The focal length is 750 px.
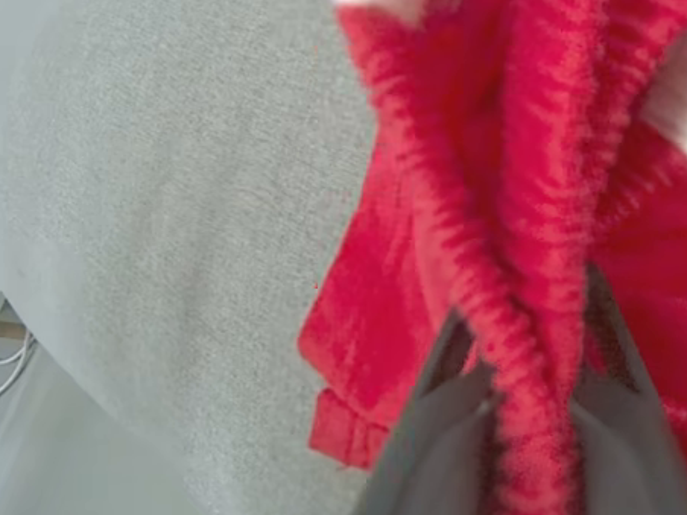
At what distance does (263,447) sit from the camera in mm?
283

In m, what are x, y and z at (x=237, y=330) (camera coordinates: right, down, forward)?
(-0.036, 0.026, 0.297)

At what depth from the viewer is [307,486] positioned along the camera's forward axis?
259 mm

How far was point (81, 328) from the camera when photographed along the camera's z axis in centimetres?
39.6

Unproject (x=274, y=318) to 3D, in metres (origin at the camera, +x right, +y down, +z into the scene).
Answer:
(-0.022, 0.021, 0.277)

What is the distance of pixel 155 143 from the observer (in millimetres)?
362

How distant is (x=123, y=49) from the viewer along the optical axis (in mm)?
407

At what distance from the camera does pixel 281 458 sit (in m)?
0.273

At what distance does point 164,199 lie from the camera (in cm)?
34.8

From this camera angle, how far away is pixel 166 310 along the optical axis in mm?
338

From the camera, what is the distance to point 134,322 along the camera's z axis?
0.359 metres
